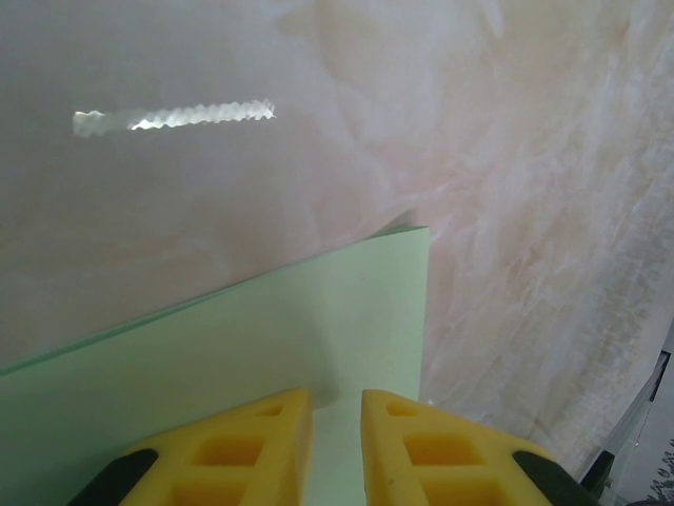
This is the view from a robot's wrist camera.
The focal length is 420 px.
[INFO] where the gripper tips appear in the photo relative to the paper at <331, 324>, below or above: below
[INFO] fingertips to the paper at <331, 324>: 0.8in
